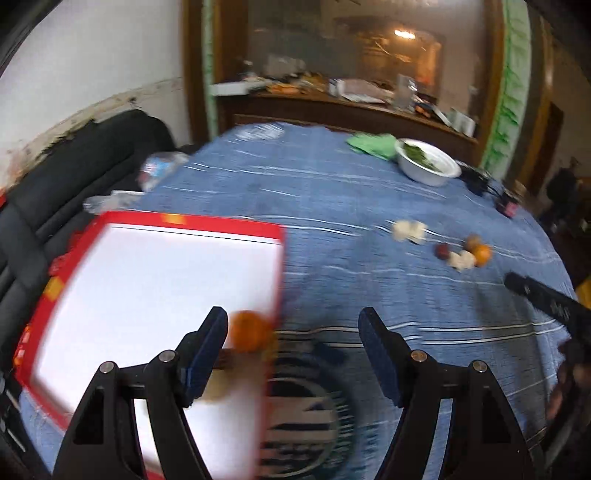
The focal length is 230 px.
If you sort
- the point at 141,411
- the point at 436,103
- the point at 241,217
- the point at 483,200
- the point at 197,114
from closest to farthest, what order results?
the point at 141,411, the point at 241,217, the point at 483,200, the point at 436,103, the point at 197,114

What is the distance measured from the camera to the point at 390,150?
0.465 metres

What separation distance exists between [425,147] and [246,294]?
46.2 centimetres

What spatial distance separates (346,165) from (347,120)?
0.414m

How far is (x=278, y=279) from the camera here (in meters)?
0.203

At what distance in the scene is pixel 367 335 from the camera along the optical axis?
0.094 metres

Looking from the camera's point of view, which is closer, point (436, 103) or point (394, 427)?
point (394, 427)

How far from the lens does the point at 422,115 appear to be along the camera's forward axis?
0.641m

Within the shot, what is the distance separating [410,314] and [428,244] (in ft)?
0.375

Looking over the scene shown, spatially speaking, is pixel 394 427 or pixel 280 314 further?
pixel 280 314

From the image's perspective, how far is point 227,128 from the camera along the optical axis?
3.254 ft

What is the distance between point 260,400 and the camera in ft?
0.416

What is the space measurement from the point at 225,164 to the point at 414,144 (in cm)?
38.7

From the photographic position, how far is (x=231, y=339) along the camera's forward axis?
0.145 m

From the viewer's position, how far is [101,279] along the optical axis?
177mm

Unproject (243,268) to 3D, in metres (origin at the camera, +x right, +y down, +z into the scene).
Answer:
(-0.049, 0.027, 0.212)

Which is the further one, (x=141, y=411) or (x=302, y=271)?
(x=302, y=271)

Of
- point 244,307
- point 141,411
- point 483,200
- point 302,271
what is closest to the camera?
point 141,411

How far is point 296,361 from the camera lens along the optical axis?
0.151 metres

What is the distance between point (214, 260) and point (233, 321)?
87mm

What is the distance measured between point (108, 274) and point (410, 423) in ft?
0.892

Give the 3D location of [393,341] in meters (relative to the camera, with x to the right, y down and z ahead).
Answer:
(0.039, 0.040, 0.079)

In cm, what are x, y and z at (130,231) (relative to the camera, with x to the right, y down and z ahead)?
(-20.5, -1.3, 23.1)
